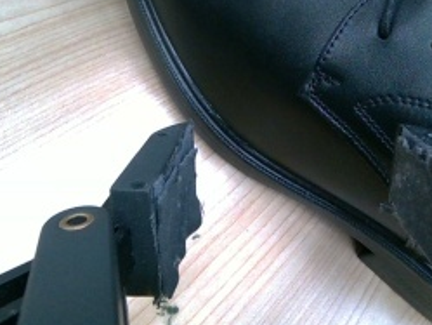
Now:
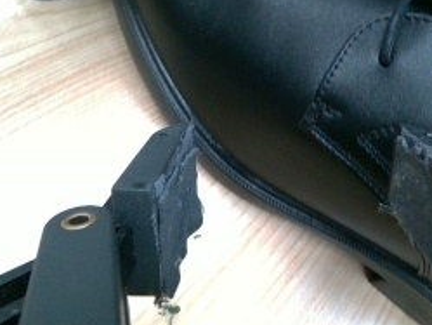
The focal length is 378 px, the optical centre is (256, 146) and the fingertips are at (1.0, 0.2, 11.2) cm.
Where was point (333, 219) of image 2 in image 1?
[326, 190]
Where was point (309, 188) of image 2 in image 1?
[305, 158]
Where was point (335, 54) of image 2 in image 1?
[336, 26]
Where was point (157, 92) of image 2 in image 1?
[159, 63]
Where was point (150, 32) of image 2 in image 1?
[154, 2]
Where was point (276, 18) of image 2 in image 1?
out of view
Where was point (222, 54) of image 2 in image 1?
[226, 24]
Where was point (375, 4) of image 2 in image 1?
out of view
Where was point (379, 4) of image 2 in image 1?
out of view
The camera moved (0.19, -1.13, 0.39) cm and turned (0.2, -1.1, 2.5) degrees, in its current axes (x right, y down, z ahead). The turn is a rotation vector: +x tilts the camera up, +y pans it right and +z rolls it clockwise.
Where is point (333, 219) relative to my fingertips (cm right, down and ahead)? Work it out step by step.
In image 1: (326, 190)
Lens distortion: small
With the camera's turn undone = (326, 190) rotated by (-0.2, 1.1, -2.5) degrees = (335, 188)
Shift in y = 188 - 219 = -31 px
Pixels from centre = 188 - 146 = 42 px
Depth = (focal length × move down - pixels from centre × move ahead) / shift = (378 × (-1.13) - 42 × 0.39) / (-31) = (-427.14 - 16.38) / (-31) = -443.52 / (-31) = 14.3 cm
Right of the camera = (x - centre x) × depth / focal length = (333 - 256) × 14.3 / 378 = 2.9 cm
Down from the camera = (y - centre y) × depth / focal length = (219 - 146) × 14.3 / 378 = 2.8 cm
Offset = (right, down, depth) - fingertips = (2.9, 2.8, 14.3) - (1.0, 0.2, 11.2) = (1.9, 2.6, 3.1) cm
Is that point where the fingertips would close? no
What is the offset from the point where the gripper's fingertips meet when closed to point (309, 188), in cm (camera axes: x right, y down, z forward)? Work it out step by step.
In image 1: (305, 158)
Lens distortion: small
With the camera's turn undone = (305, 158) rotated by (-0.2, 1.1, -2.5) degrees = (313, 157)
Shift in y = 157 - 188 = -31 px
Pixels from centre = 157 - 146 = 11 px
Depth = (focal length × move down - pixels from centre × move ahead) / shift = (378 × (-1.13) - 11 × 0.39) / (-31) = (-427.14 - 4.29) / (-31) = -431.43 / (-31) = 13.9 cm
Right of the camera = (x - centre x) × depth / focal length = (309 - 256) × 13.9 / 378 = 1.9 cm
Down from the camera = (y - centre y) × depth / focal length = (188 - 146) × 13.9 / 378 = 1.5 cm
Offset = (right, down, depth) - fingertips = (1.9, 1.5, 13.9) - (1.0, 0.2, 11.2) = (0.9, 1.3, 2.7) cm
Is that point where the fingertips would close? no
